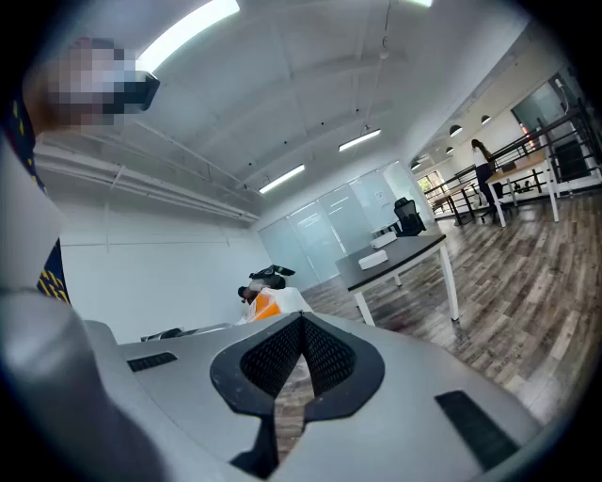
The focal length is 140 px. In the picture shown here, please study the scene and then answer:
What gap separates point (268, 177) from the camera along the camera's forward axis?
3.762 metres

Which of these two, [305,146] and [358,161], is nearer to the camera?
[305,146]

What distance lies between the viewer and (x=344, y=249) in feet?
13.106

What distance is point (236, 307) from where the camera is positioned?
241.4cm

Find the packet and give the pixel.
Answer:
[267,304]

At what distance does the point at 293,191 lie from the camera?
13.753ft

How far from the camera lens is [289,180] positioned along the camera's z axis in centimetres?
418.3

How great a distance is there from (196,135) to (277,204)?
2815 millimetres

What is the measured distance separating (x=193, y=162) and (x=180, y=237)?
1586 mm

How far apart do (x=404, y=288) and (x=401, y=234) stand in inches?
60.64

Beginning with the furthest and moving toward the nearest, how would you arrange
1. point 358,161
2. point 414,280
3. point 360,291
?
point 358,161 > point 414,280 > point 360,291

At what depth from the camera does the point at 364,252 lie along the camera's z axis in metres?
1.591

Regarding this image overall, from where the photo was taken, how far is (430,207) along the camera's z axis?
3463mm

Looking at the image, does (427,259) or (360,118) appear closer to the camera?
(427,259)

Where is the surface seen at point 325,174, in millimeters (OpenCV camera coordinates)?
(728, -2059, 4028)

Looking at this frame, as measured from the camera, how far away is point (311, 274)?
163.75 inches

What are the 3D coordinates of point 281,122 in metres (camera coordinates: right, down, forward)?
(-0.425, -2.528, 2.463)

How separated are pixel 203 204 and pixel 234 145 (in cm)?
139.4
